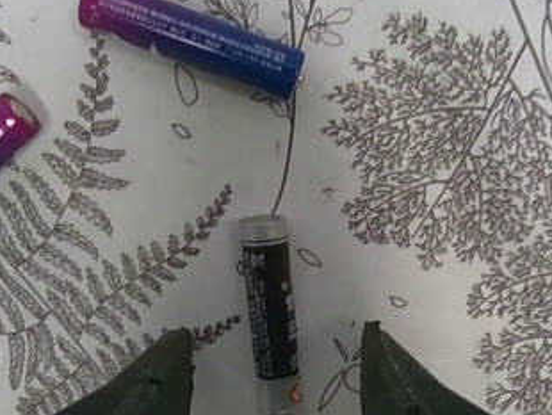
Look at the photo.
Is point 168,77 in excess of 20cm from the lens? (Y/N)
N

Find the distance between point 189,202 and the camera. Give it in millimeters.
146mm

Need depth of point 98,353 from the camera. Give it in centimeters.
15.3cm

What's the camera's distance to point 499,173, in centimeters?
14.4cm

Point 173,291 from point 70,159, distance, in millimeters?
35mm

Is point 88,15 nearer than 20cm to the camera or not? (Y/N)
Y

